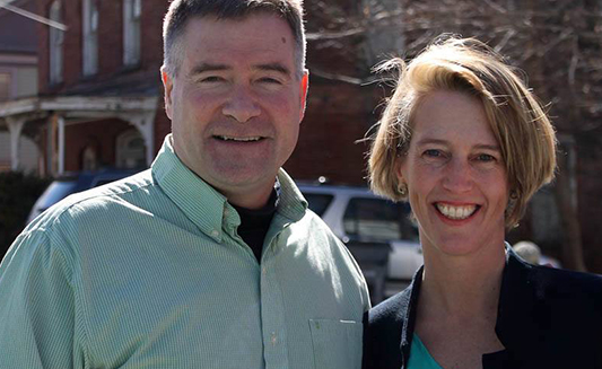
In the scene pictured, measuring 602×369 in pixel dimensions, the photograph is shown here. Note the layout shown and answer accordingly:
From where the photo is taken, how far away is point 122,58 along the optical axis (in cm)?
2055

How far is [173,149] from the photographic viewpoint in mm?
2747

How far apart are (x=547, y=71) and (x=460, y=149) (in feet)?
30.6

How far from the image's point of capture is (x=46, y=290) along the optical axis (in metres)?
2.31

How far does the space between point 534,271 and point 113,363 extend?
1141 mm

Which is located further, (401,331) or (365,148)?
(365,148)

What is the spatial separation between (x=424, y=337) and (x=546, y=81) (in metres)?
8.74

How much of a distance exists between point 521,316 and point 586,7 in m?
9.99

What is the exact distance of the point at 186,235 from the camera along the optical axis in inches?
99.3

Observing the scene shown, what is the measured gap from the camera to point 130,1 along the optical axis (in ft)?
66.3

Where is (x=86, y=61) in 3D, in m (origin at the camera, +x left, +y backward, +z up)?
(4.73, -22.24, 2.71)

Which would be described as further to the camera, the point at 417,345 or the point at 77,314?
the point at 417,345

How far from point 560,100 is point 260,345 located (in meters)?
9.44

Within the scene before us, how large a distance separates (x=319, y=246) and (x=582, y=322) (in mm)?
856

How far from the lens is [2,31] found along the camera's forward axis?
105 ft

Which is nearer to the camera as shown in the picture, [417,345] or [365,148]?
[417,345]

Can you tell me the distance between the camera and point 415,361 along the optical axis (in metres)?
2.70

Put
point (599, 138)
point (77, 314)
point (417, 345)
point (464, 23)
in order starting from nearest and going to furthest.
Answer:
point (77, 314), point (417, 345), point (464, 23), point (599, 138)

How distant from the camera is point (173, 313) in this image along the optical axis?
2396mm

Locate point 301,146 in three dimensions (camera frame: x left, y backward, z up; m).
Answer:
(0.00, -18.30, 0.70)

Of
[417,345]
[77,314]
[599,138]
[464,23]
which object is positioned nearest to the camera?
[77,314]

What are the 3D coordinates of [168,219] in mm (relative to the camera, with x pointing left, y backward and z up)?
(336, -2554, -89)

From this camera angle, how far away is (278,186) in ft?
9.60
